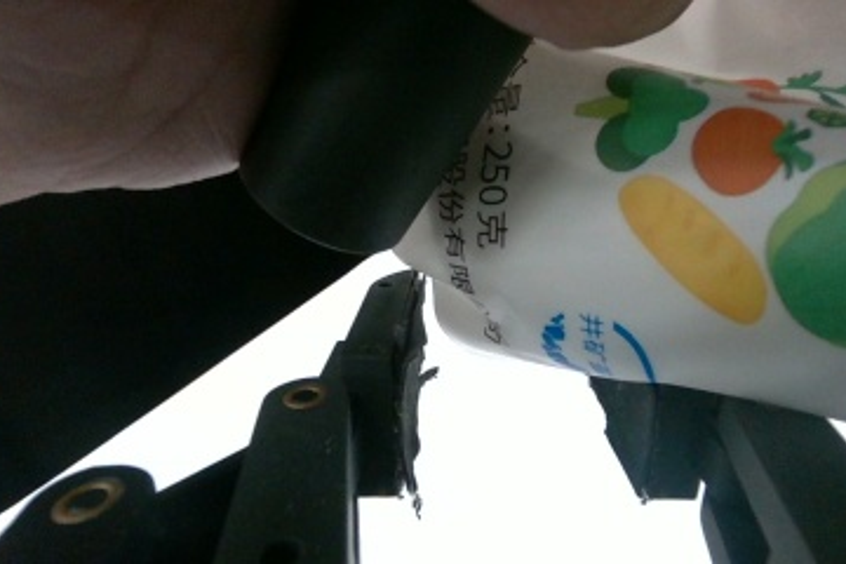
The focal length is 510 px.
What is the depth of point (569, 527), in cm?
21.1
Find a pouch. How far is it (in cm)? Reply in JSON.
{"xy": [715, 222], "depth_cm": 6.1}
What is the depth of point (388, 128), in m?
0.07
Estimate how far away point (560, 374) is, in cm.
29.9
